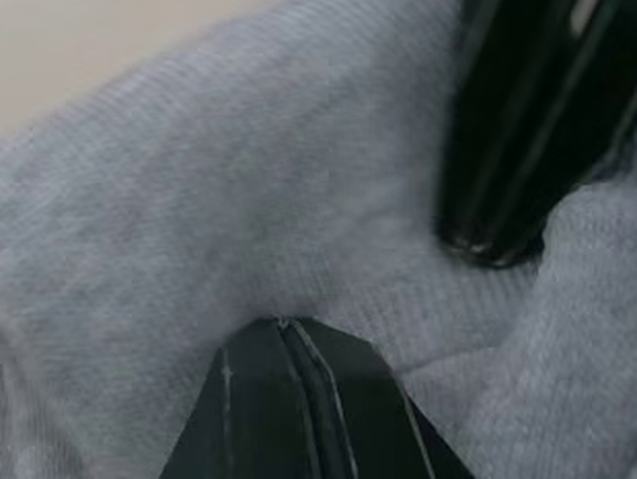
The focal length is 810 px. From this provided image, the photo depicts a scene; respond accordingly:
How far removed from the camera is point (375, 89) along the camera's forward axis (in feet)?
0.316

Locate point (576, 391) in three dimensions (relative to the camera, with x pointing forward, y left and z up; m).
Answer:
(0.083, -0.025, -0.015)

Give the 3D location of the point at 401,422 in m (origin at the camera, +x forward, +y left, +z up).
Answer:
(0.071, -0.007, -0.016)

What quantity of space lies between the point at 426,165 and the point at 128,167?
0.034 metres

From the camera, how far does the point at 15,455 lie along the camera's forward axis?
0.087 metres

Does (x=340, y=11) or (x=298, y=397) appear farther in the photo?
(x=340, y=11)

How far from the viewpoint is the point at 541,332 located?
3.46 inches

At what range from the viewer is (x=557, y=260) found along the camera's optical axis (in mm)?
91

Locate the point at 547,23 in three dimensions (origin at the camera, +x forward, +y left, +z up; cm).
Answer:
(8.5, -2.2, 2.1)

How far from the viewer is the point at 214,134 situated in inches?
3.52

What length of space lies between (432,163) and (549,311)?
0.021m

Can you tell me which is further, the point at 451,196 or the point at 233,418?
the point at 451,196

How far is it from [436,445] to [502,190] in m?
0.032

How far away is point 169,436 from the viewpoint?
3.32 inches

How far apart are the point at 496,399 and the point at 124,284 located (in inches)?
1.58

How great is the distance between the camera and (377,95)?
96 mm

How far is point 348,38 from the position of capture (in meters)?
0.097

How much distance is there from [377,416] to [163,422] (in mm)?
25

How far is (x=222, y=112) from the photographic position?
0.090m
